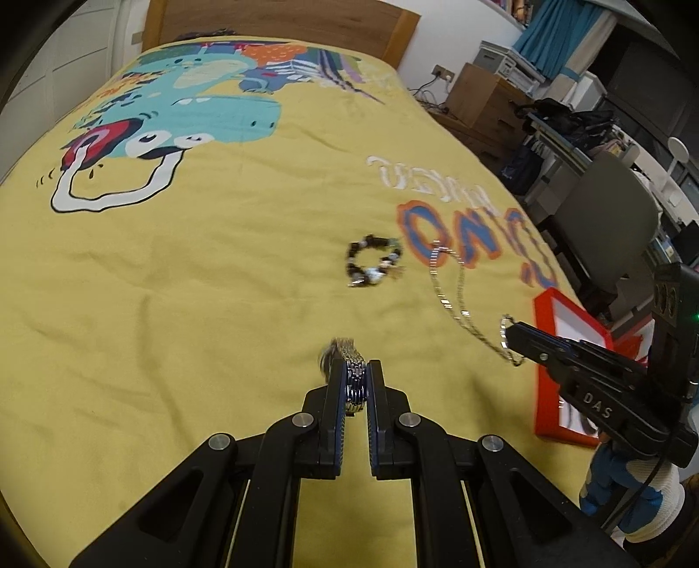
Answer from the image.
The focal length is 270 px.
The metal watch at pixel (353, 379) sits 10.9 cm from the camera.
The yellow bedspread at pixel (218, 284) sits 20.4 cm from the camera.
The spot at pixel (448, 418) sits 20.2 cm from the camera.
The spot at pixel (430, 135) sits 64.1 cm from the camera.
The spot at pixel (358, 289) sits 24.6 cm from the camera.
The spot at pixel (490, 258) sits 35.1 cm from the camera.
